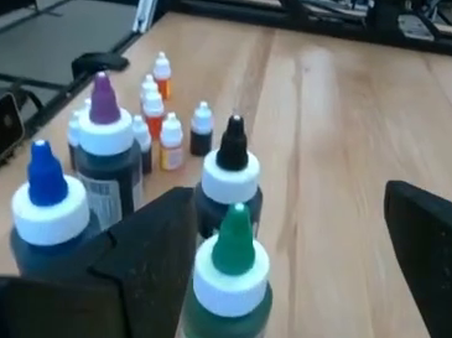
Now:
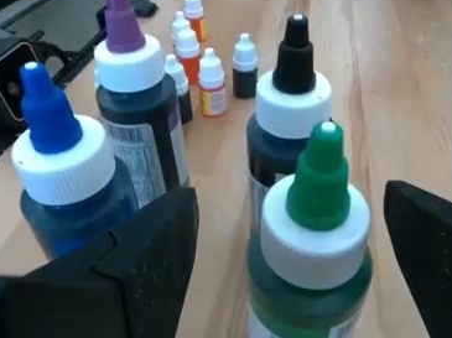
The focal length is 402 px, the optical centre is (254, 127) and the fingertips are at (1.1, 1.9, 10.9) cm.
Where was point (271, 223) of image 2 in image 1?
[200, 268]
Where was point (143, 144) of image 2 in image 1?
[109, 196]
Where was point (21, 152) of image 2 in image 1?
[21, 203]
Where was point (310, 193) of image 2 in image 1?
[227, 249]
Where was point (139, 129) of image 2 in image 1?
[108, 184]
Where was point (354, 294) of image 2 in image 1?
[257, 321]
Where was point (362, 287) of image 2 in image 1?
[263, 316]
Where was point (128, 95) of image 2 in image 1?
[102, 158]
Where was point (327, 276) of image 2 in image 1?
[236, 308]
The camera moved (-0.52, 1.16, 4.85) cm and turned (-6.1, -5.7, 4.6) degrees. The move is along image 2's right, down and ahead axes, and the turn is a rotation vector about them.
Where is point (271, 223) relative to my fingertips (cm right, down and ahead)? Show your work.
In image 1: (200, 268)
Lens distortion: small, but the point shifts too little to triangulate reliably
Depth ≈ 9.4 cm
Right of the camera = (x − centre x) × depth ÷ focal length = (271 − 254) × 9.4 ÷ 402 = 0.4 cm
Down from the camera = (y − centre y) × depth ÷ focal length = (223 − 127) × 9.4 ÷ 402 = 2.2 cm
From the fingertips = (right, down, depth) − fingertips = (0.4, 2.2, 9.4) − (1.1, 1.9, 10.9) = (-0.7, 0.3, -1.5) cm
Between the fingers? yes
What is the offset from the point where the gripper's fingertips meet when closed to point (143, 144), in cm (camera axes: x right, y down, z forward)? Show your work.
In image 1: (109, 196)
Lens distortion: small
With the camera's turn undone = (109, 196) rotated by (6.1, 5.7, -4.6) degrees = (158, 161)
Disparity in y = 161 − 144 = 17 px
Pixels from centre = 161 − 127 = 34 px
Depth = (focal length × move down − pixels from centre × move ahead) ÷ disparity = (402 × 1.16 − 34 × 4.85) ÷ 17 = (466.32 − 164.9) ÷ 17 = 301.42 ÷ 17 = 17.7 cm
Right of the camera = (x − centre x) × depth ÷ focal length = (143 − 254) × 17.7 ÷ 402 = -4.9 cm
Down from the camera = (y − centre y) × depth ÷ focal length = (144 − 127) × 17.7 ÷ 402 = 0.7 cm
From the fingertips = (right, down, depth) − fingertips = (-4.9, 0.7, 17.7) − (1.1, 1.9, 10.9) = (-6.0, -1.2, 6.8) cm
Between the fingers? no
